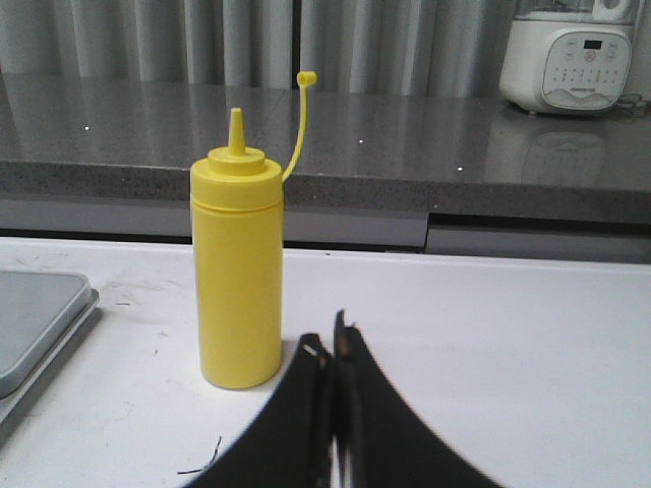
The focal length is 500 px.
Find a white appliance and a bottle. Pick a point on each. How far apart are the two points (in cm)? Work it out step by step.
White appliance: pixel (568, 50), depth ≈ 84.3 cm
Bottle: pixel (236, 183), depth ≈ 31.3 cm
Gap in the image plane ≈ 53.8 cm
Depth gap = 84.3 − 31.3 = 53.0 cm
Total distance = √(gap in the image plane² + depth gap²) = √(53.8² + 53.0²) = 75.5 cm
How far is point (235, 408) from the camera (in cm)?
36.1
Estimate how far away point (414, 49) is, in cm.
109.3
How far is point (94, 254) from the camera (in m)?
0.564
